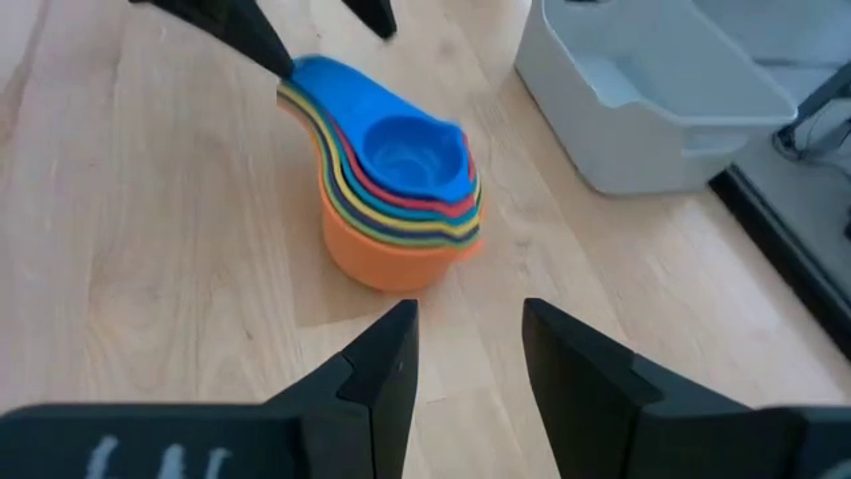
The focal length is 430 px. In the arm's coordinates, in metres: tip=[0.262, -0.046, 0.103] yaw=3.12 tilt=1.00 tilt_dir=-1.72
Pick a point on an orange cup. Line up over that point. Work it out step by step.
Orange cup: at (396, 270)
Going straight down, the gripper lands at: (399, 425)
Error right in the picture ≈ -0.009 m
Error up in the picture ≈ 0.065 m
Picture right, in the arm's axes = (cos(yaw), sin(yaw)) = (cos(3.12), sin(3.12)) = (-1.000, 0.022)
Picture up, in the arm's axes = (-sin(yaw), cos(yaw)) = (-0.022, -1.000)
Move = error right × picture right + error up × picture up = -0.009 × (-1.000, 0.022) + 0.065 × (-0.022, -1.000) = (0.008, -0.065) m
Goal = tip + move = (0.262, -0.046) + (0.008, -0.065) = (0.270, -0.111) m
Distance to move = √(0.008² + (-0.065)²) = 0.065 m
Lined up before the move (within 0.02 m)? 0.065 ≥ 0.02, so no
